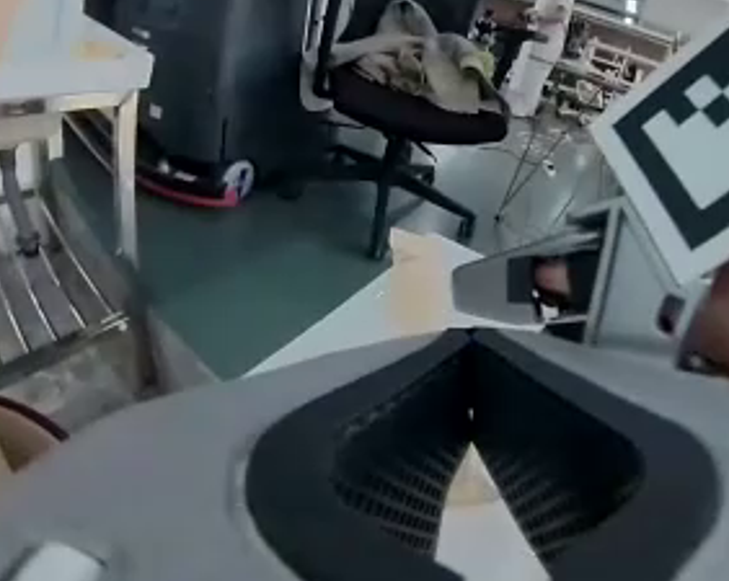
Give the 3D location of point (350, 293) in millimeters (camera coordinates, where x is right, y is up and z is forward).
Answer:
(-35, -7, 1026)

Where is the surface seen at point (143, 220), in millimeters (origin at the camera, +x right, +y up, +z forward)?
(-596, 149, 1041)

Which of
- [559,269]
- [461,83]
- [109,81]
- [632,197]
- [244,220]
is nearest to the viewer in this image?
[632,197]

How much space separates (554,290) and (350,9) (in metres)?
1.309

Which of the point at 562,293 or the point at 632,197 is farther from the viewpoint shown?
the point at 562,293

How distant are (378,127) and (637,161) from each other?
938mm

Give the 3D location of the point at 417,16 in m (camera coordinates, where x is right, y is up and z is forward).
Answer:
(0.131, 0.848, 1.017)

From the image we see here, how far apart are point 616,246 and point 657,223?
0.017 m

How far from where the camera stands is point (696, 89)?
7.5cm

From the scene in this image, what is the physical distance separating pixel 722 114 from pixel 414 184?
1.261 meters

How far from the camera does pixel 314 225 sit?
1211 mm

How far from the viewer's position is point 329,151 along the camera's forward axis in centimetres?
149.6

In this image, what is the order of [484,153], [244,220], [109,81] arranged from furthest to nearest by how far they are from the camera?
[484,153]
[244,220]
[109,81]

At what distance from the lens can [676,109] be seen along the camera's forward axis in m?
0.082

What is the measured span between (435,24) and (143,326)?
1228mm

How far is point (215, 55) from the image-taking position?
903mm

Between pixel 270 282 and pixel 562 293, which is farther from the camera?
pixel 270 282

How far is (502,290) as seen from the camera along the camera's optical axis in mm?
167

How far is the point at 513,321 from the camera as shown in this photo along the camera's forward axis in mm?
164

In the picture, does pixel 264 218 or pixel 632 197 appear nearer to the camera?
pixel 632 197

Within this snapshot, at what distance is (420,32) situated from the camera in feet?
3.407

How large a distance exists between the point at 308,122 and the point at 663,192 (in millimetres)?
1357

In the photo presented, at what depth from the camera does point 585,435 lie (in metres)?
0.073
